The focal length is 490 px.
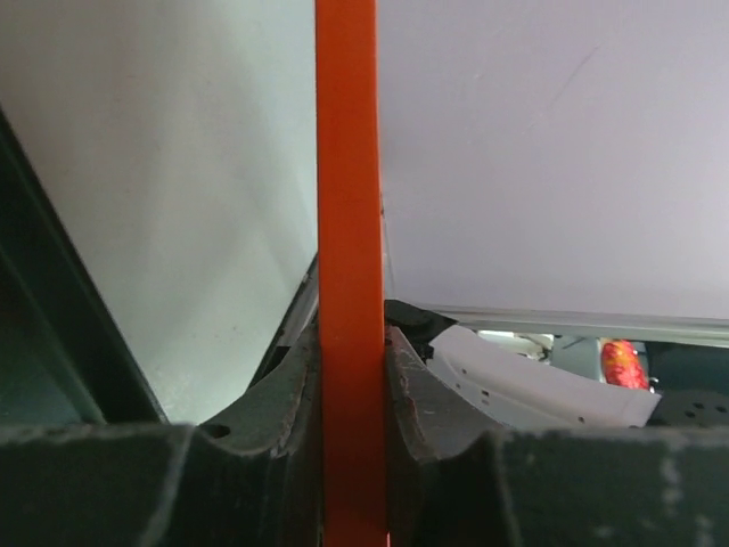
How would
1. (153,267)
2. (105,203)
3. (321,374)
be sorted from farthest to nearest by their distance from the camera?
(153,267) > (105,203) > (321,374)

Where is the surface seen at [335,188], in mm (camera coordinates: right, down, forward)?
(-7, -20, 114)

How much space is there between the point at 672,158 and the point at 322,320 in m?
0.69

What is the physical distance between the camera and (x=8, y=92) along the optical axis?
0.669 ft

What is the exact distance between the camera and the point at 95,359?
241mm

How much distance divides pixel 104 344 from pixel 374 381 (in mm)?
179

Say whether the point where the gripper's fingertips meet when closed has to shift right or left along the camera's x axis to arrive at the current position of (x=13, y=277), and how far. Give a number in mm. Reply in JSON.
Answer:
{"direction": "left", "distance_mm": 148}

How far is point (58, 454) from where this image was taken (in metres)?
0.03

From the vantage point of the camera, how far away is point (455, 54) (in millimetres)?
630

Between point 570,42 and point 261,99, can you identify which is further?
point 570,42

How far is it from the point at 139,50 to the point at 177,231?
0.354 ft

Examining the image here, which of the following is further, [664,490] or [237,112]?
[237,112]

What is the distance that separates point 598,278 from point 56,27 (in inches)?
30.42

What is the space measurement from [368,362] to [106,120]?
0.22m

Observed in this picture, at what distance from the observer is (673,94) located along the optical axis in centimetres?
59.8

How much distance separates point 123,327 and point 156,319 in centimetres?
2.9

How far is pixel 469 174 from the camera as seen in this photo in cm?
73.0

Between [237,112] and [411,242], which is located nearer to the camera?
[237,112]

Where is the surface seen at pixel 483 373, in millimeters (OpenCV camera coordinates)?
(108, 91, 446)

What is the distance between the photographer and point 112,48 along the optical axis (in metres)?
0.26

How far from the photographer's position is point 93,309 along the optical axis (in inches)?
8.82

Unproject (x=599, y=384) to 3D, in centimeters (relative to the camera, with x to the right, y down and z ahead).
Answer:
(19.7, 9.3, 40.9)

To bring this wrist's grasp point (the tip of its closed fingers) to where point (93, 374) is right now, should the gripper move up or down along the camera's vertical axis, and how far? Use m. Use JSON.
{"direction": "down", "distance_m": 0.033}

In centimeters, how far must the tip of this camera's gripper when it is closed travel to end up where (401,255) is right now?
70.6

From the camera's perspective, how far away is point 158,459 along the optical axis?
0.107ft

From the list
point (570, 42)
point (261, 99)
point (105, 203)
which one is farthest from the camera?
point (570, 42)

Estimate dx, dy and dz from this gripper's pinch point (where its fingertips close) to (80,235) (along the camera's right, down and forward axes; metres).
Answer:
(-0.139, -0.038, 0.092)
